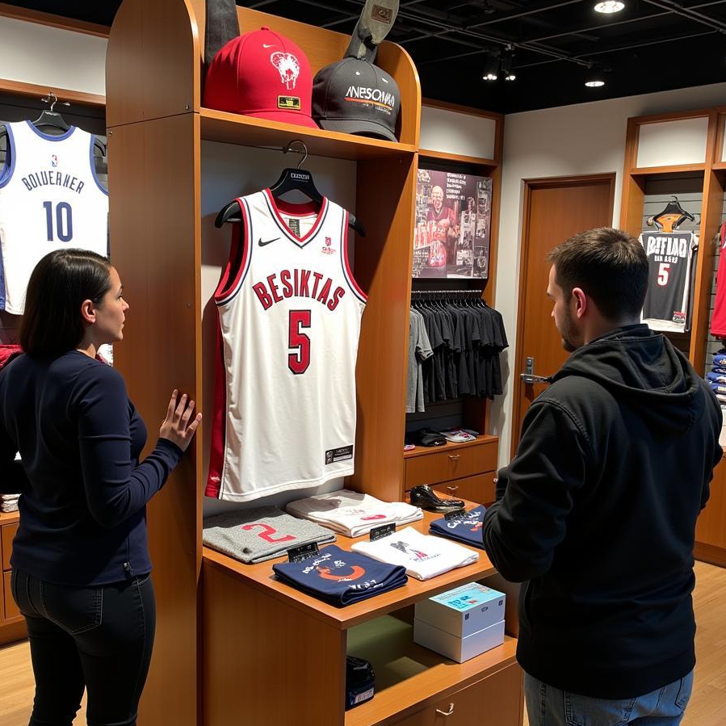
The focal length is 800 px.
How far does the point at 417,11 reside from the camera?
4.46 metres

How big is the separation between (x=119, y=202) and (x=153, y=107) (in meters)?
0.34

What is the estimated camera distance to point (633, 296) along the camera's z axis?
1582 millimetres

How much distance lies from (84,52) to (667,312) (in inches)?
146

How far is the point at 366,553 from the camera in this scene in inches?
89.2

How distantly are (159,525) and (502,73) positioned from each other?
4556 millimetres

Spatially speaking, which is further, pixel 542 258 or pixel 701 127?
pixel 542 258

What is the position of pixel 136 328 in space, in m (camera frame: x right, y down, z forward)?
(-0.69, -0.10, 2.41)

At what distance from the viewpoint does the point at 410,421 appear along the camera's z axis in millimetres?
5635

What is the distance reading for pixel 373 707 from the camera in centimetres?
204

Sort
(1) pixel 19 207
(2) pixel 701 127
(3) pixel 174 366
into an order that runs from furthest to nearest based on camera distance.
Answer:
(2) pixel 701 127
(1) pixel 19 207
(3) pixel 174 366

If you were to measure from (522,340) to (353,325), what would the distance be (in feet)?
11.9

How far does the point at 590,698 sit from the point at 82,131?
3367mm

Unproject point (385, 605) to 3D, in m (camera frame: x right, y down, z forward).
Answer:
(0.06, 0.60, 1.95)

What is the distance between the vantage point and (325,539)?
2.35 metres

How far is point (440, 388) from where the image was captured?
539cm

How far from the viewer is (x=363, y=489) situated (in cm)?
286

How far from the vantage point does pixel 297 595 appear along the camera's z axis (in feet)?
6.48

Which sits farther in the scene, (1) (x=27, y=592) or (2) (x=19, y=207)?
(2) (x=19, y=207)

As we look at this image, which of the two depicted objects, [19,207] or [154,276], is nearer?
[154,276]

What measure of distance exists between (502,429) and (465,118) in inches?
89.4

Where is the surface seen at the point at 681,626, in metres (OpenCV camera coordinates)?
(0.64, 0.53, 1.60)

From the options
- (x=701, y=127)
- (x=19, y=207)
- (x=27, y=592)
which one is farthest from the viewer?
(x=701, y=127)
